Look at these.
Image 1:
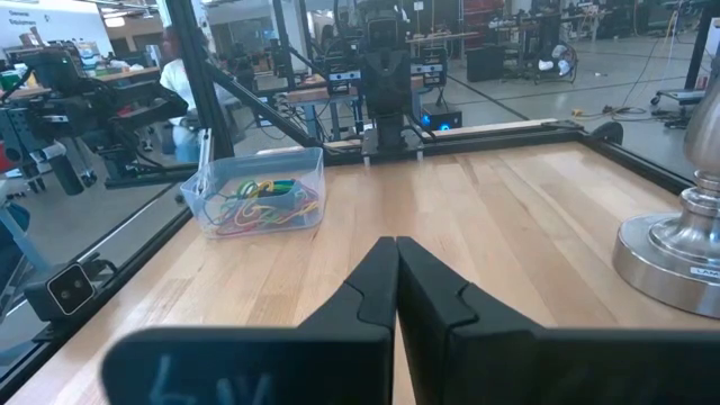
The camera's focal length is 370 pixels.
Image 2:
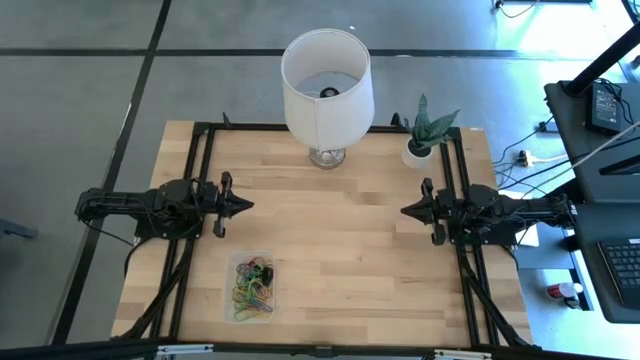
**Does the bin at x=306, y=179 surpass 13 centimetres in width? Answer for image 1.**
yes

